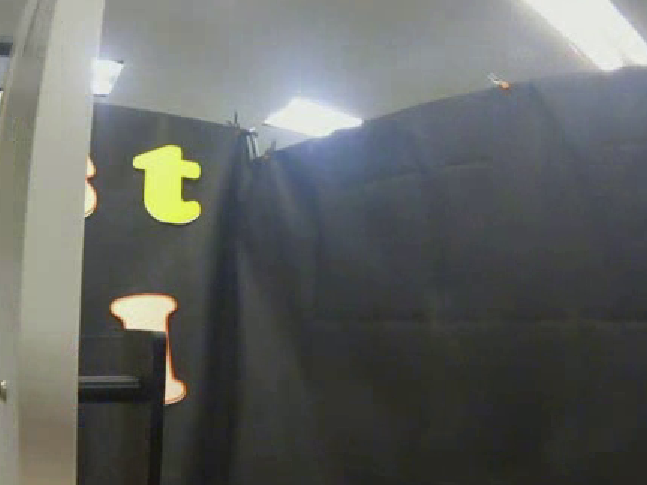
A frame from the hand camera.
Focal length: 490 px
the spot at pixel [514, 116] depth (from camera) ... 37.3 inches.
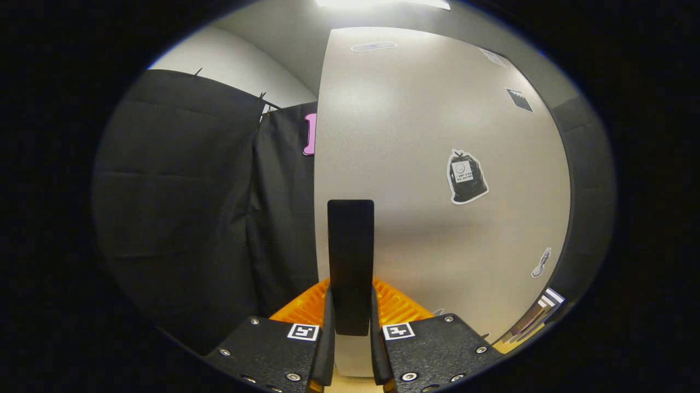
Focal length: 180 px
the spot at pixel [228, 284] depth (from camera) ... 26.6 inches.
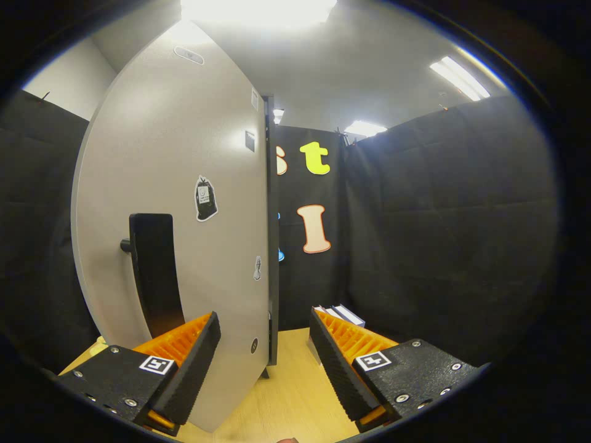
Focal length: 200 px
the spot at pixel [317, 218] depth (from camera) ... 49.0 inches.
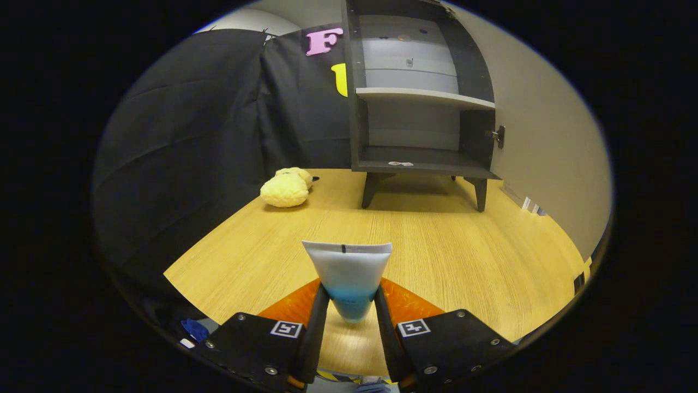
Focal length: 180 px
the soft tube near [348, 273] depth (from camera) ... 3.9 inches.
